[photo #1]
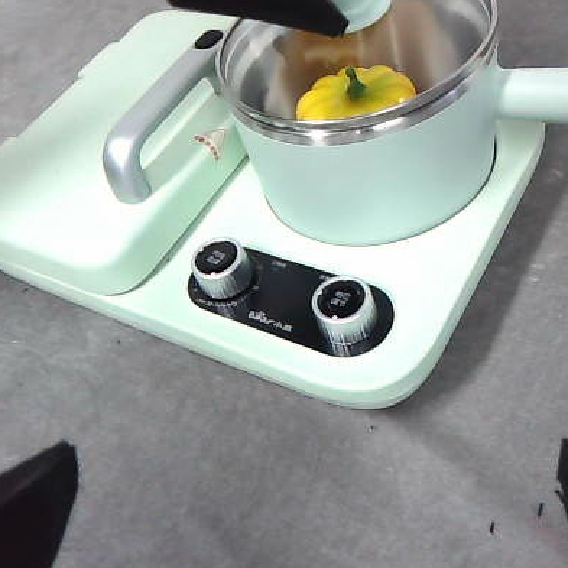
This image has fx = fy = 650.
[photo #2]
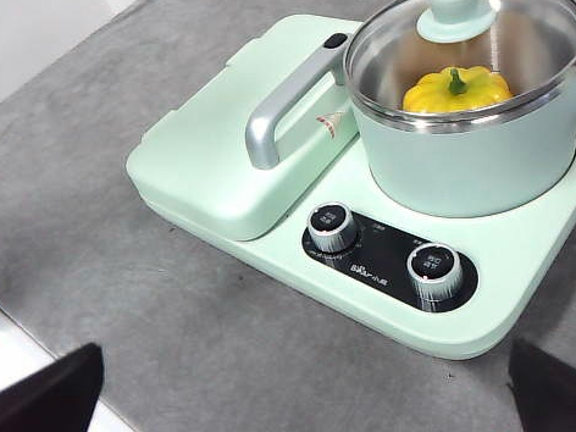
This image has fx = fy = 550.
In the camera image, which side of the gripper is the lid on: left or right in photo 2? Right.
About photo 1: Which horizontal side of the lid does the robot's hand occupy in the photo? Left.
